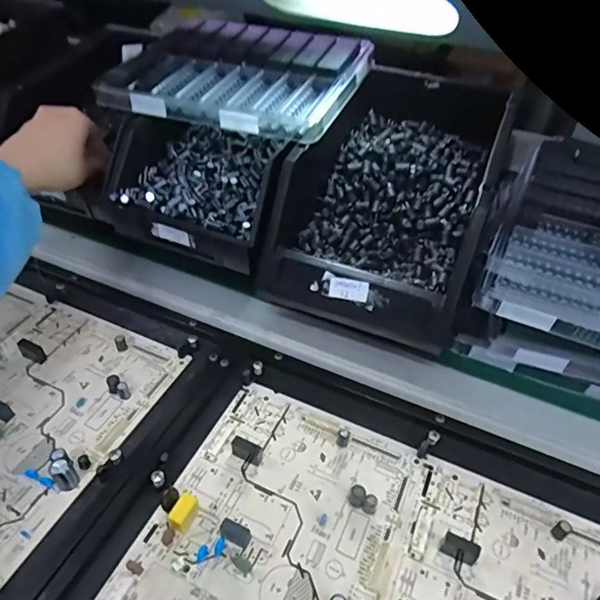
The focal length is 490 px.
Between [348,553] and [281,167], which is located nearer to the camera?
[348,553]

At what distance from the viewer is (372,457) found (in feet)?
1.12

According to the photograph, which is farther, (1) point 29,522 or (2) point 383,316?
(2) point 383,316

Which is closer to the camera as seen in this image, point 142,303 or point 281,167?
point 281,167

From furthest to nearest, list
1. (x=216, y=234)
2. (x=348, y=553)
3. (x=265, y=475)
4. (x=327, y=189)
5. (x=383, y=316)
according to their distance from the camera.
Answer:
1. (x=327, y=189)
2. (x=216, y=234)
3. (x=383, y=316)
4. (x=265, y=475)
5. (x=348, y=553)

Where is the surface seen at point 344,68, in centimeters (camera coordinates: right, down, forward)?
(4.0, -20.6, 43.4)

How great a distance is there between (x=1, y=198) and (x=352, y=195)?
0.28 metres

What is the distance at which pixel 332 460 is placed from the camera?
13.34 inches

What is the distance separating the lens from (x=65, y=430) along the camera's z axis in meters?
0.35

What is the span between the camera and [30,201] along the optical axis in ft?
1.11

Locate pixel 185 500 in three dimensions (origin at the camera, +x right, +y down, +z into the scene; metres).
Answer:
(-0.070, 0.122, 0.296)

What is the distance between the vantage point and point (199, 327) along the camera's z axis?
412 millimetres

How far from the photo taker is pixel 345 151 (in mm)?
460

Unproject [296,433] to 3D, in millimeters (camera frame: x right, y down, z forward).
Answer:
(-2, 96, 352)

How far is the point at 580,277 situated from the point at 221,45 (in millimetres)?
390

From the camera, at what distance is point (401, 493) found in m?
0.32

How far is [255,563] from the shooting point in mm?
287

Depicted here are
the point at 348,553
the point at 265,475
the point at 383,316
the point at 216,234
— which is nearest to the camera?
the point at 348,553

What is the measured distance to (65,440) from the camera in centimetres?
34.1

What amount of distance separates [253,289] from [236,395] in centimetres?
9.0

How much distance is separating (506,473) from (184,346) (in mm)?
258

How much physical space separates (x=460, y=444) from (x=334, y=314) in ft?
0.43

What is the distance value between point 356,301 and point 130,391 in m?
0.18
